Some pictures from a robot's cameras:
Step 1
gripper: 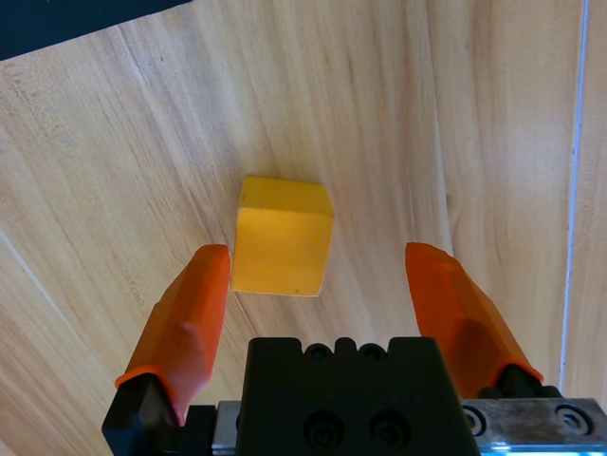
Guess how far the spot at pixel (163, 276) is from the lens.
198 mm
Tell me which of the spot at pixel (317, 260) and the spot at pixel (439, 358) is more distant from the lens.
the spot at pixel (317, 260)
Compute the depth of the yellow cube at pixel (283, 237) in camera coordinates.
152 mm
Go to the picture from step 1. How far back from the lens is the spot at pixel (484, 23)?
156 mm
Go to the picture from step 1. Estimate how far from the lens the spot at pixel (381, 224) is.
194 mm
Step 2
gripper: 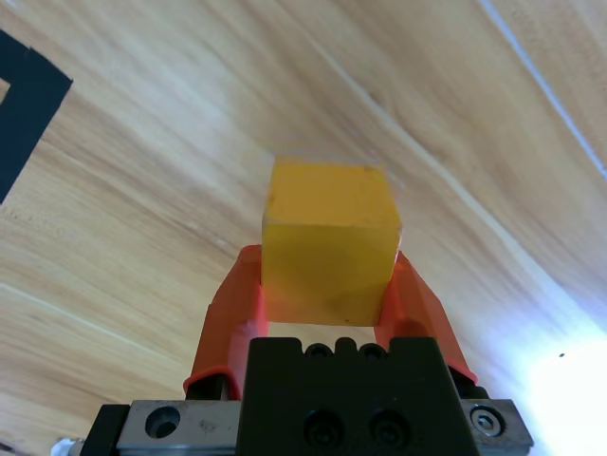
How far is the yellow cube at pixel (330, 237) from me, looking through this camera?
112 mm
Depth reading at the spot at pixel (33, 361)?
249 mm
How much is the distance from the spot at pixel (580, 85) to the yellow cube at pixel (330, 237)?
190 mm
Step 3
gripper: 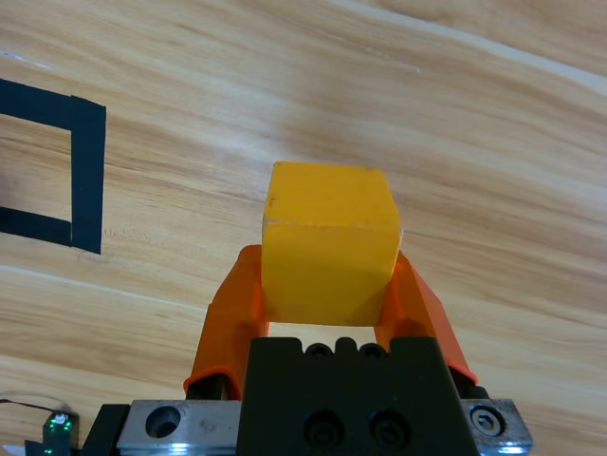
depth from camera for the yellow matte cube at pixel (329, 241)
112 mm
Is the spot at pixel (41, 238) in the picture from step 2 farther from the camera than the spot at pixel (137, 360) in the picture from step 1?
yep
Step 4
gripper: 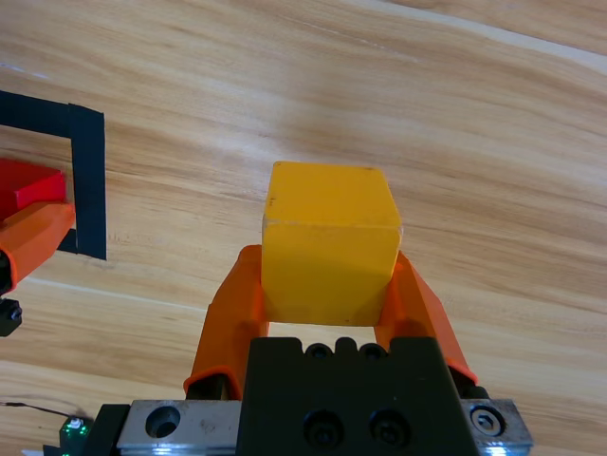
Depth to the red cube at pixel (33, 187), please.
202 mm
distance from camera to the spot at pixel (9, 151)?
225 mm
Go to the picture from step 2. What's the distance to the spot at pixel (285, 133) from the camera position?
196 mm
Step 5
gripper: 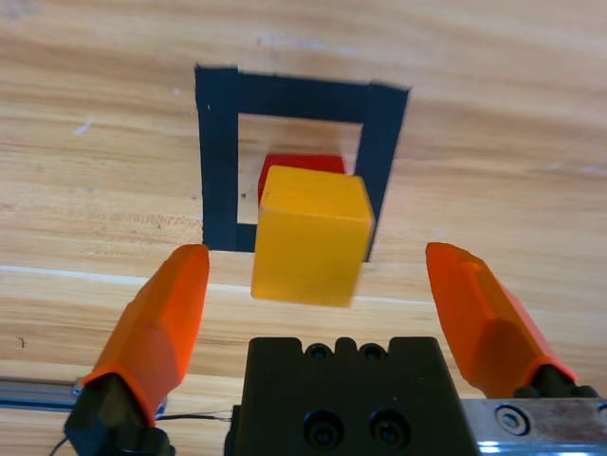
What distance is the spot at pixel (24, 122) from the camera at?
188 mm
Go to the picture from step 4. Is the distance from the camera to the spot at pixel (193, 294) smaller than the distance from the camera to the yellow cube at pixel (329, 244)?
nope
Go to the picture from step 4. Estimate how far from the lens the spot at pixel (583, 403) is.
323 mm
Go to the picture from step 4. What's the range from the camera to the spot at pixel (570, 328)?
285 mm
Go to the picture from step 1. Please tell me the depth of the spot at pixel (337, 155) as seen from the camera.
176 mm
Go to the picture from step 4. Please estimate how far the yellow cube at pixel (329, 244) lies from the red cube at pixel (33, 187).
183 mm
